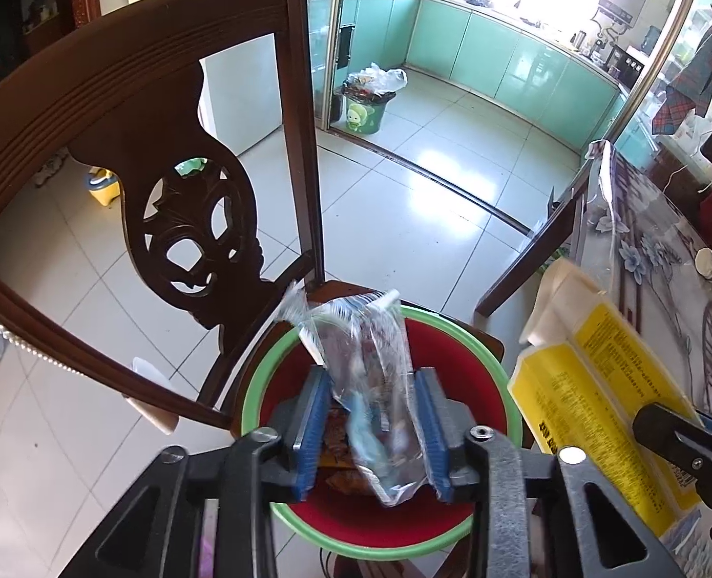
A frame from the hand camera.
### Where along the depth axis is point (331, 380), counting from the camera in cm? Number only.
11.1

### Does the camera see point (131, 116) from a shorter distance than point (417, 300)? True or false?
true

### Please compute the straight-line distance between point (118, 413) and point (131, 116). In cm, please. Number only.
101.7

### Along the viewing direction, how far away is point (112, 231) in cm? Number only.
111.0

